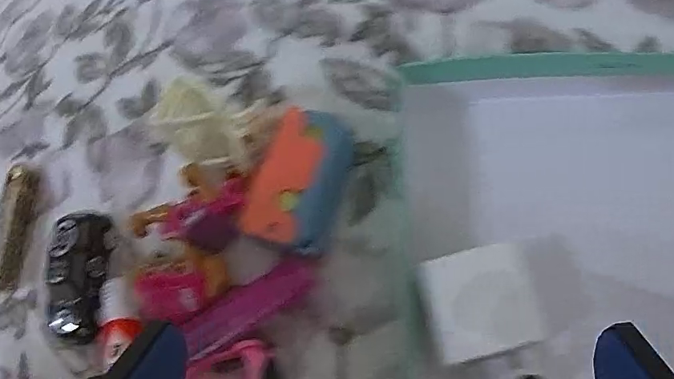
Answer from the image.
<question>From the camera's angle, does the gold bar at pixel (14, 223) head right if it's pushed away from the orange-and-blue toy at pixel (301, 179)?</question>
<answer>no</answer>
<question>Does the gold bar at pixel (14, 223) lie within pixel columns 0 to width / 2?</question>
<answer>yes</answer>
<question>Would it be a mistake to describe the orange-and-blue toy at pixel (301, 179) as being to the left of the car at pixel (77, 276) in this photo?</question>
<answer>yes</answer>
